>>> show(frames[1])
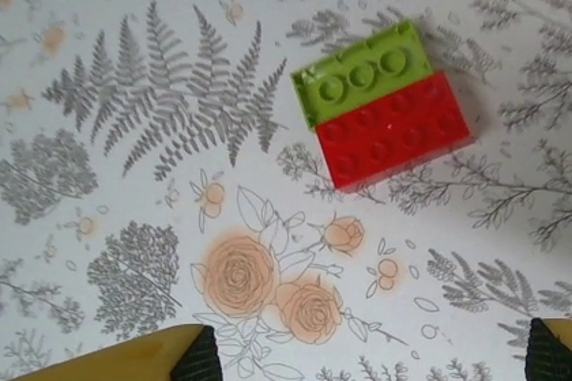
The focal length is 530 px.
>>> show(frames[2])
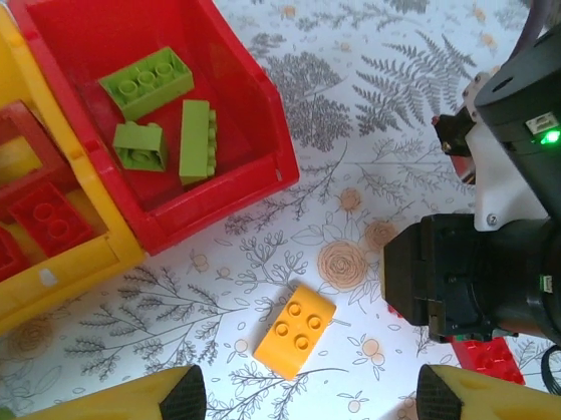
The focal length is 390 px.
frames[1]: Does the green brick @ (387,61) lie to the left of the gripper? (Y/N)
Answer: N
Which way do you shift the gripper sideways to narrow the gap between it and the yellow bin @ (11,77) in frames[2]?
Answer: Left
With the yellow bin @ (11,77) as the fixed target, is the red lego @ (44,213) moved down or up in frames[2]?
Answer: Up
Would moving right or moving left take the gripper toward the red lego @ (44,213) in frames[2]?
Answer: Left
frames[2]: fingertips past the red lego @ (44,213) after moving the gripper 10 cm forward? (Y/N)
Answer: N
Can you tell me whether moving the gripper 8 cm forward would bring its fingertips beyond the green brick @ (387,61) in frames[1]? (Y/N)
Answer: N
